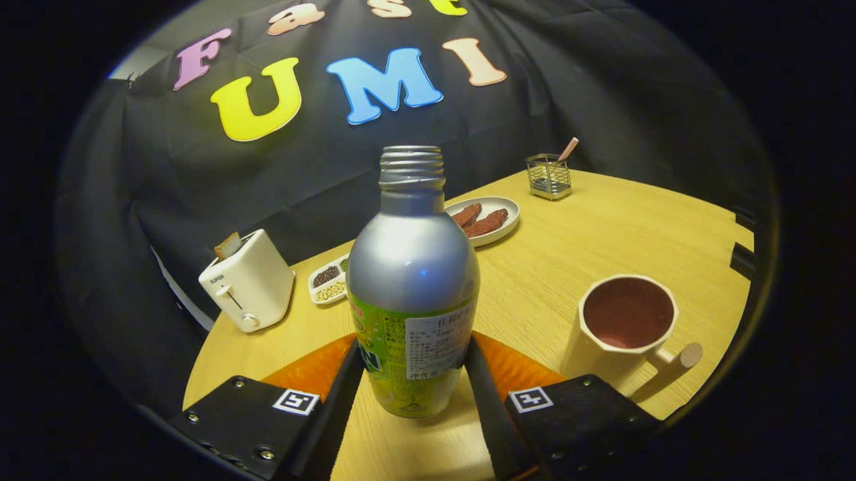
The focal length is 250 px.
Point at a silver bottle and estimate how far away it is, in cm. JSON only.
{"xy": [411, 260], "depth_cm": 8.8}
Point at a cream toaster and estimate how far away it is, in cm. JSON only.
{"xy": [248, 282], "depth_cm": 34.8}
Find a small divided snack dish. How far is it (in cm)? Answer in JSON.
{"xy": [327, 281], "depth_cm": 47.5}
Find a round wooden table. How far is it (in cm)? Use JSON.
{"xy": [589, 238], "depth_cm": 33.2}
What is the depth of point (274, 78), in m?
0.495
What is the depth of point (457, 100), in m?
0.705
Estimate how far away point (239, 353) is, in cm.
31.2
